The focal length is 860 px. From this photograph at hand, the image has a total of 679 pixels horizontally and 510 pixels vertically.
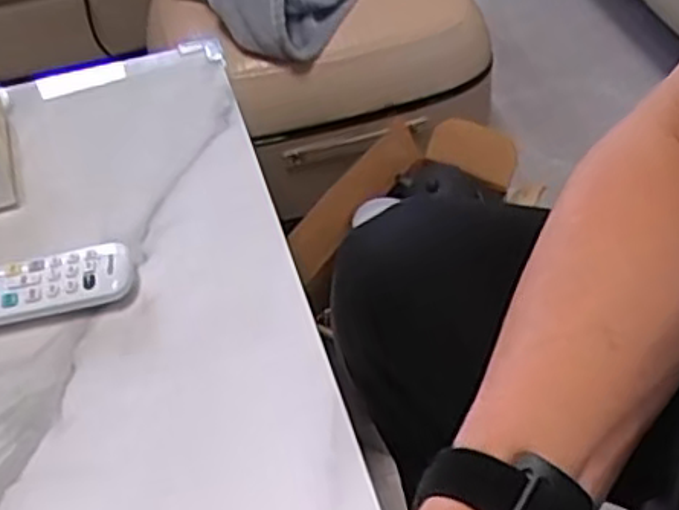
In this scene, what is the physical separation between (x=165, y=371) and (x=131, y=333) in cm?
4.2

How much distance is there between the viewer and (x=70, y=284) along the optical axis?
580 millimetres

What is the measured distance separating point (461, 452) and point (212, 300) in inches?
11.64

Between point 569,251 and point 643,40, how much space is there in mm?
1305

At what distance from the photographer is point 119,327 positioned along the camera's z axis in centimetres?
57.7

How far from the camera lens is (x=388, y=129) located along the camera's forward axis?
1.032m

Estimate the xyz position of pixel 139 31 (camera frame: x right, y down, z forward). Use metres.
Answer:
(-0.301, -0.339, 1.308)

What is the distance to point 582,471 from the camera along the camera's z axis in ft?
1.066

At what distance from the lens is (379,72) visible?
1.021 metres

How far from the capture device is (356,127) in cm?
101.9

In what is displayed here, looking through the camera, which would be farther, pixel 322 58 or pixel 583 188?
pixel 322 58

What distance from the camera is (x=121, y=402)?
1.758ft

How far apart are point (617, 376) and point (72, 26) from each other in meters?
1.100

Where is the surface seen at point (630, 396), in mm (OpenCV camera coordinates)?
(116, 56, 336)

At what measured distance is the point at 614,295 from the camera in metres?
0.342

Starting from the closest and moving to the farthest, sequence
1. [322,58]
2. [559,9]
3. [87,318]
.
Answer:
[87,318], [322,58], [559,9]

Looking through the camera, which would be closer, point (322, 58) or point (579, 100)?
point (322, 58)

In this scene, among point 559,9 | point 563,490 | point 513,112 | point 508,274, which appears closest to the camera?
point 563,490

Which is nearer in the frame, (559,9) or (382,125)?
(382,125)

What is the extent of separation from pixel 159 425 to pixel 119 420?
0.024m

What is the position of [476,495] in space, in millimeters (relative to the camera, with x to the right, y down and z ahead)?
(50, 87, 312)

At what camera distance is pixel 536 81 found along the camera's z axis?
147.2cm

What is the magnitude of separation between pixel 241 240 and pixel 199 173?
0.254 feet
